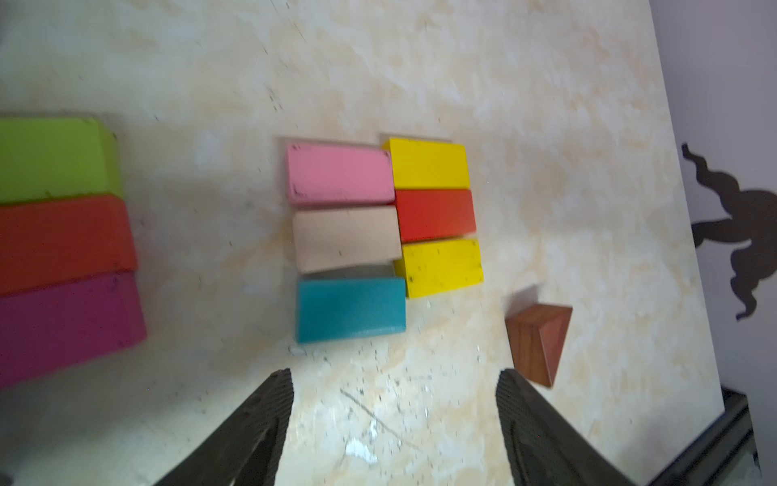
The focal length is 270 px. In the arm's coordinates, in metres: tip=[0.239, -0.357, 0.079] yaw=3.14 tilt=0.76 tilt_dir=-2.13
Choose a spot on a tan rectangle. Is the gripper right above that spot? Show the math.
Tan rectangle: pixel (341, 238)
Spot straight below the gripper: (337, 344)
Offset right in the picture: about -0.004 m
Offset up in the picture: about 0.055 m
Picture right, in the arm's axes = (cos(yaw), sin(yaw)) = (cos(3.14), sin(3.14)) = (-1.000, 0.002)
Picture up, in the arm's axes = (-sin(yaw), cos(yaw)) = (-0.002, -1.000)
Move = offset right * picture right + offset up * picture up = -0.004 * (-1.000, 0.002) + 0.055 * (-0.002, -1.000) = (0.004, -0.055) m
Target = tip + move = (0.239, -0.357) + (0.004, -0.055) = (0.243, -0.412) m
Length of the move = sqrt(0.004^2 + (-0.055)^2) = 0.055 m
Lined up (within 0.02 m)? 0.055 >= 0.02, so no
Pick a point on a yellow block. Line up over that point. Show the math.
Yellow block: pixel (438, 265)
Spot straight below the gripper: (337, 344)
Offset right in the picture: about 0.060 m
Offset up in the picture: about 0.042 m
Picture right, in the arm's axes = (cos(yaw), sin(yaw)) = (cos(3.14), sin(3.14)) = (-1.000, 0.002)
Picture up, in the arm's axes = (-sin(yaw), cos(yaw)) = (-0.002, -1.000)
Move = offset right * picture right + offset up * picture up = 0.060 * (-1.000, 0.002) + 0.042 * (-0.002, -1.000) = (-0.060, -0.042) m
Target = tip + move = (0.239, -0.357) + (-0.060, -0.042) = (0.179, -0.399) m
Length of the move = sqrt((-0.060)^2 + (-0.042)^2) = 0.073 m
Lined up before moving (within 0.02 m)? 0.073 >= 0.02, so no
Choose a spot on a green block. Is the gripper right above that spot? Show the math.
Green block: pixel (74, 146)
Spot straight below the gripper: (337, 344)
Offset right in the picture: about -0.112 m
Offset up in the picture: about 0.083 m
Picture right, in the arm's axes = (cos(yaw), sin(yaw)) = (cos(3.14), sin(3.14)) = (-1.000, 0.002)
Picture up, in the arm's axes = (-sin(yaw), cos(yaw)) = (-0.002, -1.000)
Move = offset right * picture right + offset up * picture up = -0.112 * (-1.000, 0.002) + 0.083 * (-0.002, -1.000) = (0.112, -0.083) m
Target = tip + move = (0.239, -0.357) + (0.112, -0.083) = (0.351, -0.440) m
Length of the move = sqrt(0.112^2 + (-0.083)^2) = 0.139 m
Lined up (within 0.02 m)? 0.139 >= 0.02, so no
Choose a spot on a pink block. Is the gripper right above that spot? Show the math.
Pink block: pixel (68, 322)
Spot straight below the gripper: (337, 344)
Offset right in the picture: about -0.106 m
Offset up in the picture: about 0.020 m
Picture right, in the arm's axes = (cos(yaw), sin(yaw)) = (cos(3.14), sin(3.14)) = (-1.000, 0.002)
Picture up, in the arm's axes = (-sin(yaw), cos(yaw)) = (-0.002, -1.000)
Move = offset right * picture right + offset up * picture up = -0.106 * (-1.000, 0.002) + 0.020 * (-0.002, -1.000) = (0.106, -0.020) m
Target = tip + move = (0.239, -0.357) + (0.106, -0.020) = (0.345, -0.377) m
Length of the move = sqrt(0.106^2 + (-0.020)^2) = 0.108 m
Lined up (within 0.02 m)? 0.108 >= 0.02, so no
